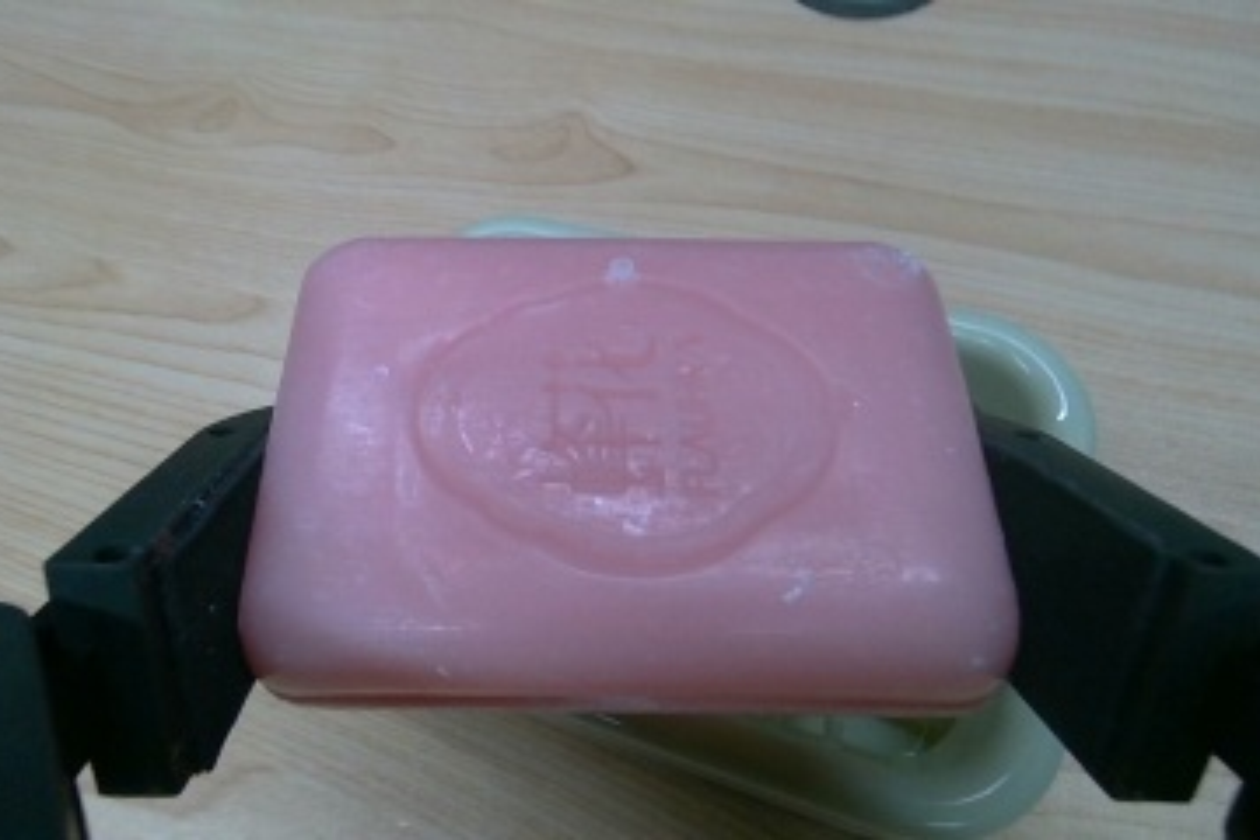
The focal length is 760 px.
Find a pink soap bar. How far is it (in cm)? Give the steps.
Pixel: (628, 498)
Edge pixels: (266, 469), (983, 480)
Size in pixels = √((983 - 266)² + (480 - 469)²) = 717 px
True size ≈ 7.3 cm
Distance from the camera = focal length × true size / size in pixels = 760 × 7.3 / 717 = 7.7 cm
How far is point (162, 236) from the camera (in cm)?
20.6
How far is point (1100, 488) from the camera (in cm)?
7.2
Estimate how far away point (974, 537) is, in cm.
7.2
